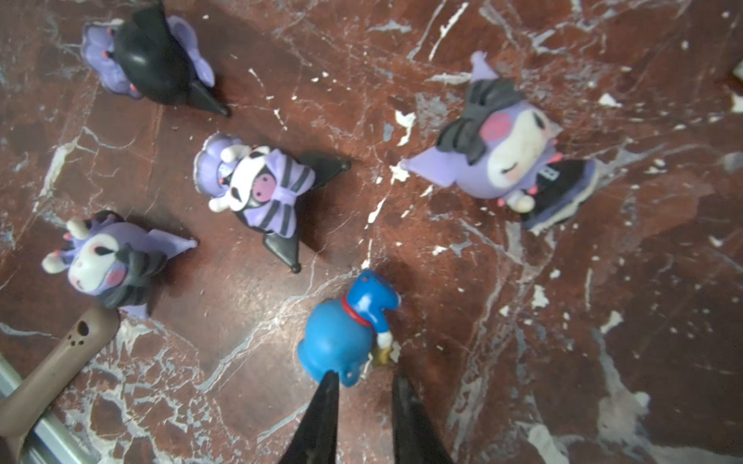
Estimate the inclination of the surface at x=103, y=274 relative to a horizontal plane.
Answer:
roughly 46°
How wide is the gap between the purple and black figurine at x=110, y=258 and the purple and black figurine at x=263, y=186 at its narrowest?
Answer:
roughly 0.027 metres
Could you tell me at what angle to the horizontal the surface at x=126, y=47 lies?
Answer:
roughly 14°
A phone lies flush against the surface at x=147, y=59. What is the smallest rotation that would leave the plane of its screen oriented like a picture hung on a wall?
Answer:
roughly 56°
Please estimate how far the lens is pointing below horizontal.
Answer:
roughly 80°
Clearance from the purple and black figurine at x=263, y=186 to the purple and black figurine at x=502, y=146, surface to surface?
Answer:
roughly 0.026 metres
